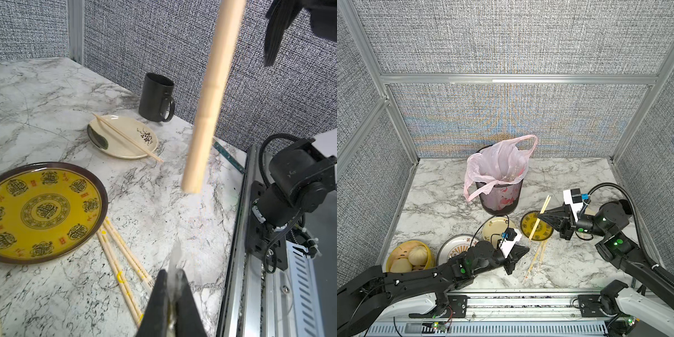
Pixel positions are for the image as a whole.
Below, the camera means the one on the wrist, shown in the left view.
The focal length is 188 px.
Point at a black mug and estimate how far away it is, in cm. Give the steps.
Pixel: (155, 97)
Opposite edges: (154, 122), (163, 76)
Apparent size = √((163 − 154)² + (122 − 76)²) = 47 px
Real size ≈ 12.2 cm
Depth = focal length × real size ÷ apparent size = 188 × 12.2 ÷ 47 = 48.8 cm
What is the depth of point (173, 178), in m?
0.376
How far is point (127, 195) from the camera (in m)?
0.308
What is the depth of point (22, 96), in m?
0.408
